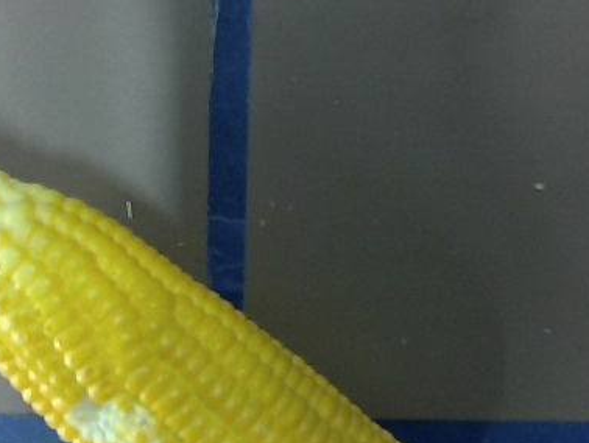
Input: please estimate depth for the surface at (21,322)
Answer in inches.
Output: Somewhere near 5.9 in.
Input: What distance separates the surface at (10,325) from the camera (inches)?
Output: 6.0 in or so.
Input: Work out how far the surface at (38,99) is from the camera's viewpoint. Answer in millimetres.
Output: Roughly 185 mm from the viewpoint.
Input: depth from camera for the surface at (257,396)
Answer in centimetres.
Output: It's about 15.7 cm away.
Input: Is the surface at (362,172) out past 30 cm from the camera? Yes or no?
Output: No
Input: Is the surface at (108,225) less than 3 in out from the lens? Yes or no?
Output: No
